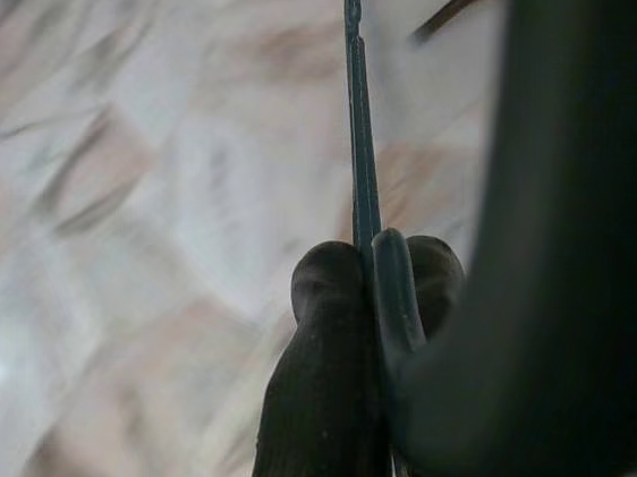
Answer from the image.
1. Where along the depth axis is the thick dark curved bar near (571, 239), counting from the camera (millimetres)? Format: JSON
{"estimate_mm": 105}
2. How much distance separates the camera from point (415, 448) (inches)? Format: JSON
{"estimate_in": 3.0}
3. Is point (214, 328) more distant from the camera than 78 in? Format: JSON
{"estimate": false}
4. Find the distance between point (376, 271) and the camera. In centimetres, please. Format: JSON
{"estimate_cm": 9.1}
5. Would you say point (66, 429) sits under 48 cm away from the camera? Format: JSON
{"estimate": false}
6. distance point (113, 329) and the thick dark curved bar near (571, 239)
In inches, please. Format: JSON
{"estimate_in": 36.3}
